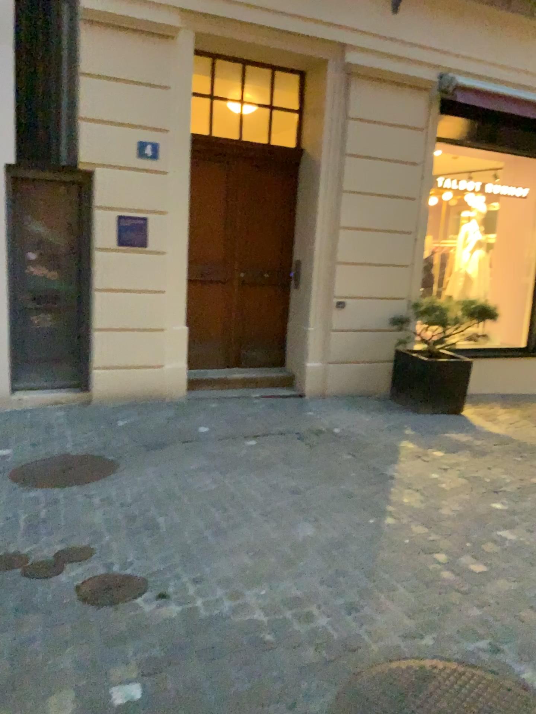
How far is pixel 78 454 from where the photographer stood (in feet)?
14.3

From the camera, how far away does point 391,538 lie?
3.10 m

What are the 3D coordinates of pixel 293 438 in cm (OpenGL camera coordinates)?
(22, -74, -499)

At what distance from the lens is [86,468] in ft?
13.3

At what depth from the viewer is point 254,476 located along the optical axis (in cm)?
399

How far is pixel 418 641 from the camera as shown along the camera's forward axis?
85.8 inches

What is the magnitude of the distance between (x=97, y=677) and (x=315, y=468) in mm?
2459

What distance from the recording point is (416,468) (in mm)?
4332

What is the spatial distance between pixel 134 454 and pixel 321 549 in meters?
1.93

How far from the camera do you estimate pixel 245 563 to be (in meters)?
2.76

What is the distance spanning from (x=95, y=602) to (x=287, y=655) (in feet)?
2.70

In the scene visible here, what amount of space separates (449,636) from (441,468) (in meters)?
2.23

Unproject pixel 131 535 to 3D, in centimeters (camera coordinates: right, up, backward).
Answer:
(-69, -95, -304)

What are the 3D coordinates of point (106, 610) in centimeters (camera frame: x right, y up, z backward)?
(-63, -102, -233)

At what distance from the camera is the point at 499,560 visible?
2.91 meters

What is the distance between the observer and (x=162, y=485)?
3.77 meters
